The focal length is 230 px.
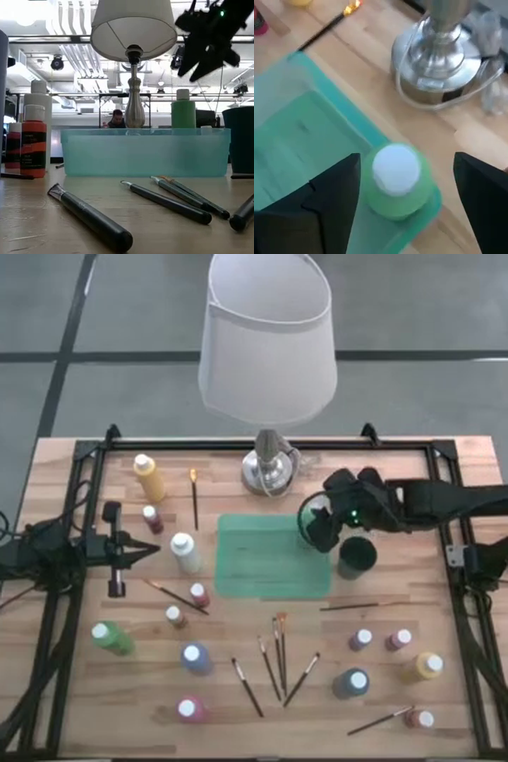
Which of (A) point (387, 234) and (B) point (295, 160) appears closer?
(A) point (387, 234)

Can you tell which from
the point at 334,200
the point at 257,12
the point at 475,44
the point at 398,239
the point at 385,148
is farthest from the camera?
the point at 257,12

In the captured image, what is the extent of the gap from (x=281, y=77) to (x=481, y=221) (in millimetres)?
292

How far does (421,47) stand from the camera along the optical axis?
0.297 metres

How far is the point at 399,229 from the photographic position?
0.861 feet

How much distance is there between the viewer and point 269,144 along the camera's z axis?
31.5cm

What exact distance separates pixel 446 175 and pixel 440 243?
0.078 metres

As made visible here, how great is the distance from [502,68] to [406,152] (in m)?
0.250

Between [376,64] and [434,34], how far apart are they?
114 millimetres

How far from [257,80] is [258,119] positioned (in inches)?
2.55

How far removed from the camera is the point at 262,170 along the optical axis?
0.300 metres

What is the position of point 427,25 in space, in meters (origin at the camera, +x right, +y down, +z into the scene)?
(0.057, -0.122, 0.269)

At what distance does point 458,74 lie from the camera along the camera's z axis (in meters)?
0.302

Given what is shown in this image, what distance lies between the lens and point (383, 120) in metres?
0.321

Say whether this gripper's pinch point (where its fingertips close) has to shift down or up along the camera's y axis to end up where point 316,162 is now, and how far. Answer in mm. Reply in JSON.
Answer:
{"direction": "down", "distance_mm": 29}

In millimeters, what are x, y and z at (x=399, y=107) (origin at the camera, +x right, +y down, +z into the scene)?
(27, -28, 327)

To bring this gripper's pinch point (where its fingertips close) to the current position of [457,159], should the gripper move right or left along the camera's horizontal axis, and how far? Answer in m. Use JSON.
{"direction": "right", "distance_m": 0.019}

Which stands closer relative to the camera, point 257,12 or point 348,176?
point 348,176

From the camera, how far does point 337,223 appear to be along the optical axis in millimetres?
72

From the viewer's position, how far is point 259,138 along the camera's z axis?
31.9 centimetres

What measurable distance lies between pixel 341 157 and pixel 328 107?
0.079m

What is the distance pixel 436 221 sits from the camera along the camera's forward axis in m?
0.264

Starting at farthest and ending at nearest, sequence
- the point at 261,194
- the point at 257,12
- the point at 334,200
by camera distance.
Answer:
the point at 257,12
the point at 261,194
the point at 334,200

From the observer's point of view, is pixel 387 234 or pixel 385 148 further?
pixel 387 234

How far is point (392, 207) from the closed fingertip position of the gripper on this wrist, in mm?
43

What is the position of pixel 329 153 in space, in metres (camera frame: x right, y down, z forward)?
(-0.068, 0.035, 0.305)

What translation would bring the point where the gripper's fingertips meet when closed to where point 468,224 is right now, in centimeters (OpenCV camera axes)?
(8.6, 9.6, 15.2)
